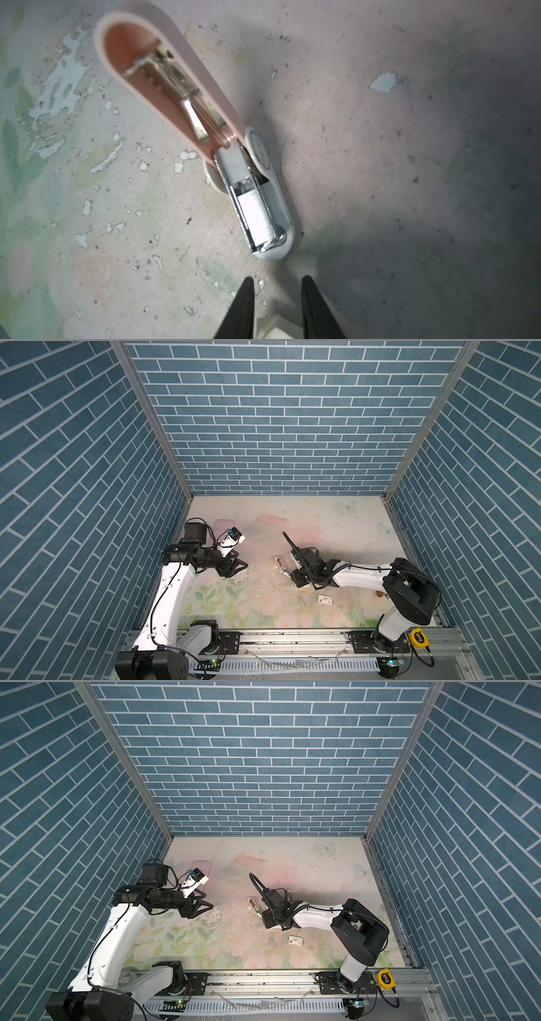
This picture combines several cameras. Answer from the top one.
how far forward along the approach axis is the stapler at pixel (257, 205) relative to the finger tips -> 1.9 cm.
